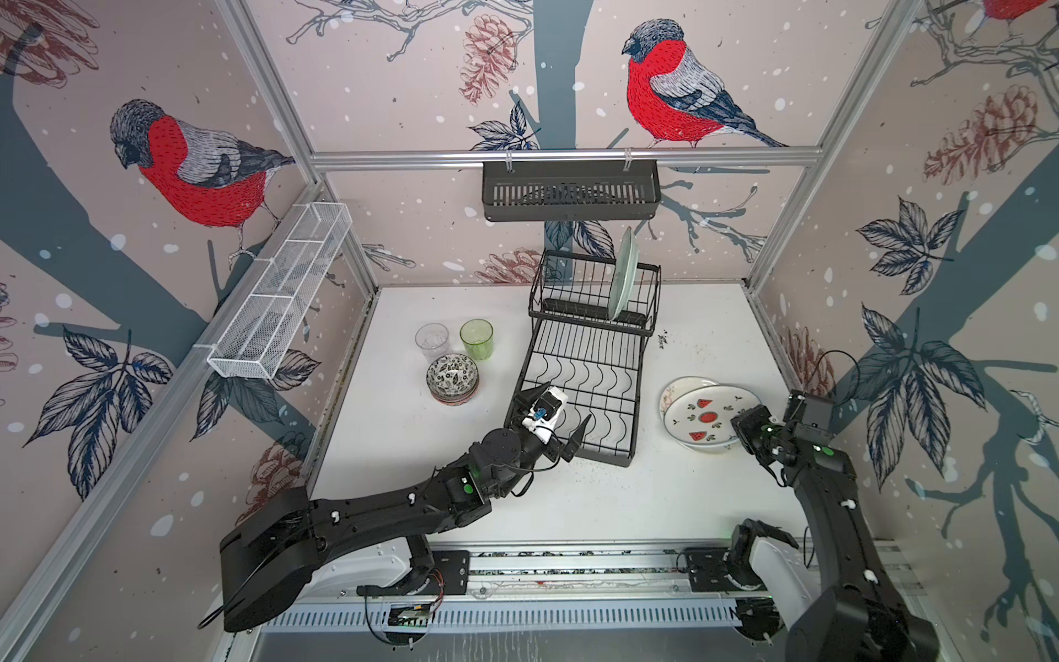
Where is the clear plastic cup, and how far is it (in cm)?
(434, 340), 106.7 cm
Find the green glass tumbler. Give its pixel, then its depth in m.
(478, 342), 0.990 m
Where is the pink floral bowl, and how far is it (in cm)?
(449, 374), 97.4 cm
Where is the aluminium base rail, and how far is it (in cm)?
(465, 588), 72.9 cm
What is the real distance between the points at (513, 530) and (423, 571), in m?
0.214
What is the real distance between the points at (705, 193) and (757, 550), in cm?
81.5
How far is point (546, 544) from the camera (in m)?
0.796
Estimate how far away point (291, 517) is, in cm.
44.0
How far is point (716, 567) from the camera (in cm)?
74.4
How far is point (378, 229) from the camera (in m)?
1.123
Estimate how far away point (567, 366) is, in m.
1.023
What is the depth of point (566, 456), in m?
0.693
